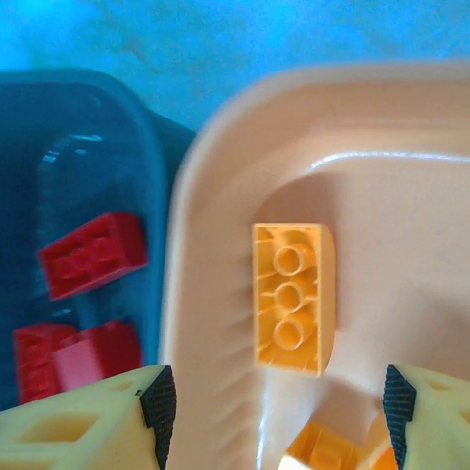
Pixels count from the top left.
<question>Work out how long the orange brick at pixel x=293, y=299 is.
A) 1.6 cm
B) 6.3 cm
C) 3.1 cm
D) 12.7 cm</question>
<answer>B</answer>
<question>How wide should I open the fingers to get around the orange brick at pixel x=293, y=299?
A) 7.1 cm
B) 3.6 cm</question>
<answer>B</answer>
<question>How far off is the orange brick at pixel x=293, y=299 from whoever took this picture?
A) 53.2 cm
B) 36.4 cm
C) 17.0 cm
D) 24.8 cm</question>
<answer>C</answer>
